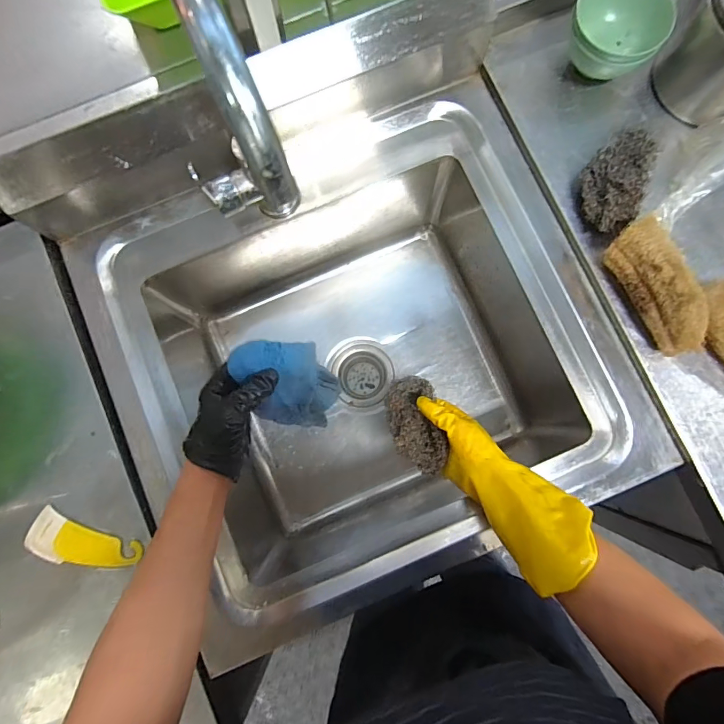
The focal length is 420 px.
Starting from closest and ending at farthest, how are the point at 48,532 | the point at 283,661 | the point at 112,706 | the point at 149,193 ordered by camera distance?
the point at 112,706 < the point at 48,532 < the point at 149,193 < the point at 283,661

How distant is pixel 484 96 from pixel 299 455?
23.89 inches

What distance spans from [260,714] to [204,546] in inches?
45.41

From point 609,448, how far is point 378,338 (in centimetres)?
39.4

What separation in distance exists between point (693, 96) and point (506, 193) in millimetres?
253

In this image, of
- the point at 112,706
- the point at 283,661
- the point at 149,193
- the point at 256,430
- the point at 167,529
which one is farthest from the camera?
the point at 283,661

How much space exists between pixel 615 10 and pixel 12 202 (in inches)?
28.55

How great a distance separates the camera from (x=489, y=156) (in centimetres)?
55.2

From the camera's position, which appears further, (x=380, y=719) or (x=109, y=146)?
(x=109, y=146)

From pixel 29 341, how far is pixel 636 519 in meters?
0.903

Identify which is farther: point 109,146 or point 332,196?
point 332,196

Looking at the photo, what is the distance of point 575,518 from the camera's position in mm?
394

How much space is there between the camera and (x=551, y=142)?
0.542m

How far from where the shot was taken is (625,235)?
47.3 cm

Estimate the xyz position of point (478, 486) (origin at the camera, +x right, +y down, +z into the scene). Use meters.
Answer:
(0.125, 0.135, 0.453)

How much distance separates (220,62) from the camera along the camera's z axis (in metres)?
0.211

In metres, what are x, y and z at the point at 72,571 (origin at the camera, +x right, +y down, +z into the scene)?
(-0.328, 0.237, 0.475)

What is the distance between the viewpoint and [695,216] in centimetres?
53.8

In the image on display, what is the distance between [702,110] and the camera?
53.4 centimetres

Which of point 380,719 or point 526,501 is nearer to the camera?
point 380,719

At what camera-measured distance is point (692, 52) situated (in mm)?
490

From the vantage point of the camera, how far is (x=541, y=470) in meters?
0.535

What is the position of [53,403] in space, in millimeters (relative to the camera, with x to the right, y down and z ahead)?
(-371, 50, 505)
